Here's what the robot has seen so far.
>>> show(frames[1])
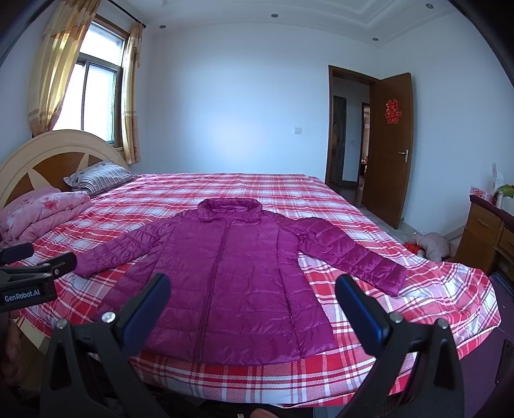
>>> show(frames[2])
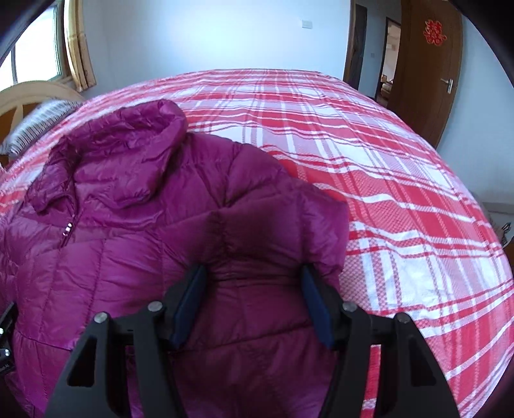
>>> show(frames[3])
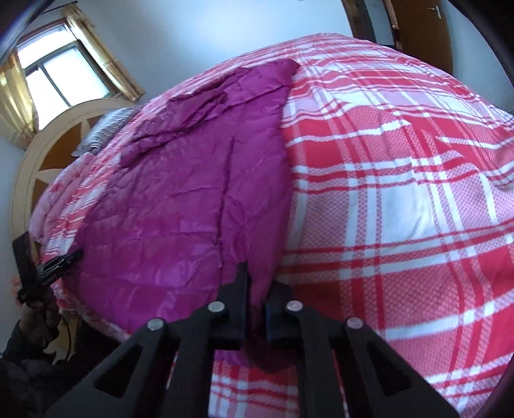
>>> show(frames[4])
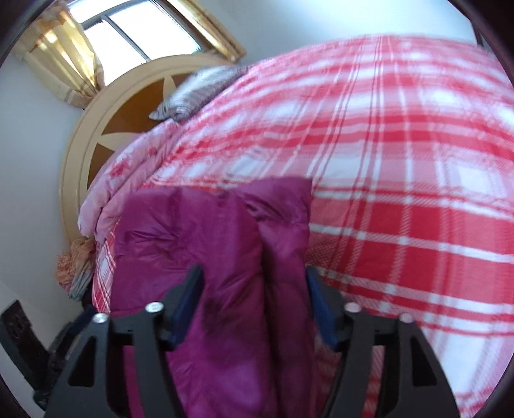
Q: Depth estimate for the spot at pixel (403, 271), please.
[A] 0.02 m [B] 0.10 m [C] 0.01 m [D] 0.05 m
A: B
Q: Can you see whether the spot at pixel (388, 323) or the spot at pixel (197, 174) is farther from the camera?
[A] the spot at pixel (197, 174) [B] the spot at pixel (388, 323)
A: A
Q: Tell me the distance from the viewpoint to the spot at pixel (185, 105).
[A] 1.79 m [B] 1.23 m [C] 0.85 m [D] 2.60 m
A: C
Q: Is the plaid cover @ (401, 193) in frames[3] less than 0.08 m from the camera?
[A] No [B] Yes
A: A
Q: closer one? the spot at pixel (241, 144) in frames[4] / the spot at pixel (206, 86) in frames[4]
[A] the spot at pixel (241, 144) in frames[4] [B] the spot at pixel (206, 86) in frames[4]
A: A
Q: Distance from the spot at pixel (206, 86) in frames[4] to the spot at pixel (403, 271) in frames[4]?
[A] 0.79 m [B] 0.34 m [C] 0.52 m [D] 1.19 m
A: D
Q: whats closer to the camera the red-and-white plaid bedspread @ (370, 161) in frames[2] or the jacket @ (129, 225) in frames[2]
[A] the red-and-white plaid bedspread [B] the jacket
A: B
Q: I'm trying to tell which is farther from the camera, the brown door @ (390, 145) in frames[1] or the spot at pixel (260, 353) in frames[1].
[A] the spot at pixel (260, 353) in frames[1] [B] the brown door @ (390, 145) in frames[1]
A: B
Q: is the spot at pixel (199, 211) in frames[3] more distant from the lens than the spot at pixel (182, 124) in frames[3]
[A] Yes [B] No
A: B
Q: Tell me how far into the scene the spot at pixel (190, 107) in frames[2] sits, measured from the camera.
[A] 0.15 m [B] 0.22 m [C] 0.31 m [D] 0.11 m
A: C
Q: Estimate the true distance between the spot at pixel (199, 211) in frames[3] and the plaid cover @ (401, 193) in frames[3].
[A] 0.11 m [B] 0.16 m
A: B
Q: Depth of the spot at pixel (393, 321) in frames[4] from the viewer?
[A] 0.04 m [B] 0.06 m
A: B
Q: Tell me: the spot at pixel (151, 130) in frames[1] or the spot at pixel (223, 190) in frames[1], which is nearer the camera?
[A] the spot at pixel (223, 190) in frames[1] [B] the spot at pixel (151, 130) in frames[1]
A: A
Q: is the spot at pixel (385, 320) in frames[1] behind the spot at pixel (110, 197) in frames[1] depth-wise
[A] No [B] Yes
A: A
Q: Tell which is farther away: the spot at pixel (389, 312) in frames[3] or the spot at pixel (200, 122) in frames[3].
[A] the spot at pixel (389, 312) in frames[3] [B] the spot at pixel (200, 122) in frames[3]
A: B
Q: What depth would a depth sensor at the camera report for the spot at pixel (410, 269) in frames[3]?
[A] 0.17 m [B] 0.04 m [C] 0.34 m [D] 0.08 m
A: D
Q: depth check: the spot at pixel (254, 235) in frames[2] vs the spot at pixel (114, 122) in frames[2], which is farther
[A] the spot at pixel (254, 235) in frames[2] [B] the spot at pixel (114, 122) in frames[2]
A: B
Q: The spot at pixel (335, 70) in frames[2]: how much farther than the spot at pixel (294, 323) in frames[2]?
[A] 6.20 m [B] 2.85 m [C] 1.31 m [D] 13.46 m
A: C
